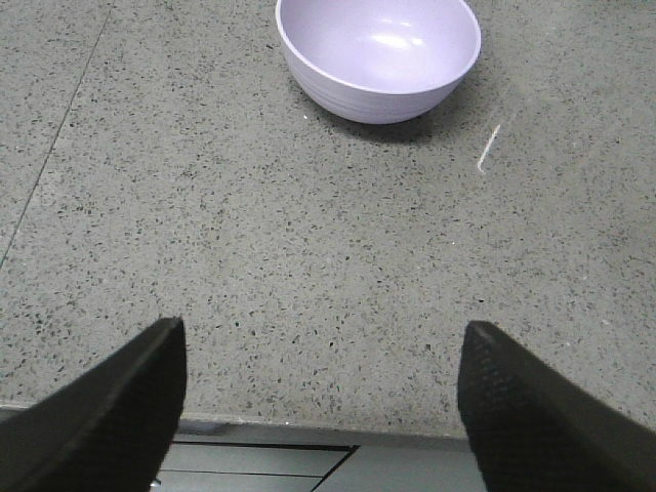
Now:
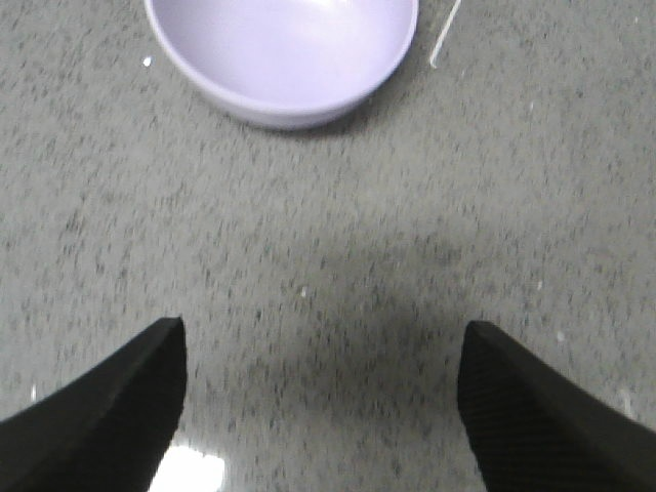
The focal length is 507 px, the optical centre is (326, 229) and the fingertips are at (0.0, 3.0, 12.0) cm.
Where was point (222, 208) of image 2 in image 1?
[306, 180]
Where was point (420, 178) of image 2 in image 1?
[476, 182]
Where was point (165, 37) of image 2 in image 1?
[281, 27]
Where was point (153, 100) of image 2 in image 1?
[261, 102]
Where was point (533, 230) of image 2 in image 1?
[578, 234]
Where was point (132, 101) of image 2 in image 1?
[246, 101]
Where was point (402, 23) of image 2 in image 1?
[466, 52]
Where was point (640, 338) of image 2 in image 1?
out of view
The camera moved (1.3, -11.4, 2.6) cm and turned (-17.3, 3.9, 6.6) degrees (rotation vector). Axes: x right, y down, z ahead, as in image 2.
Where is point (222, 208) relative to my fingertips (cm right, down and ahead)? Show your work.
Match in image 1: (306, 180)
Lens distortion: small
With the camera's turn undone = (306, 180) rotated by (17.3, -3.9, -6.6) degrees = (253, 20)
Parallax in y = 20 - 208 = -188 px
Pixels from centre = 20 - 229 = -209 px
Depth = (focal length * move down - pixels from centre * move ahead) / parallax = (507 * (-11.4) - (-209) * 2.6) / (-188) = (-5779.8 - (-543.4)) / (-188) = -5236.4 / (-188) = 27.9 cm
Right of the camera = (x - centre x) * depth / focal length = (222 - 326) * 27.9 / 507 = -5.7 cm
Down from the camera = (y - centre y) * depth / focal length = (208 - 229) * 27.9 / 507 = -1.2 cm
From the fingertips = (right, down, depth) - fingertips = (-5.7, -1.2, 27.9) - (0.0, 3.0, 12.0) = (-5.7, -4.2, 15.9) cm
Would the fingertips close on that exact spot? no
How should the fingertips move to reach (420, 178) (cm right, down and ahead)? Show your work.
Match in image 1: (476, 182)
Lens distortion: small
With the camera's turn undone = (476, 182) rotated by (17.3, -3.9, -6.6) degrees = (434, 4)
Parallax in y = 4 - 178 = -174 px
Pixels from centre = 4 - 229 = -225 px
Depth = (focal length * move down - pixels from centre * move ahead) / parallax = (507 * (-11.4) - (-225) * 2.6) / (-174) = (-5779.8 - (-585)) / (-174) = -5194.8 / (-174) = 29.9 cm
Right of the camera = (x - centre x) * depth / focal length = (420 - 326) * 29.9 / 507 = 5.5 cm
Down from the camera = (y - centre y) * depth / focal length = (178 - 229) * 29.9 / 507 = -3.0 cm
From the fingertips = (right, down, depth) - fingertips = (5.5, -3.0, 29.9) - (0.0, 3.0, 12.0) = (5.5, -6.0, 17.9) cm
Would the fingertips close on that exact spot? no
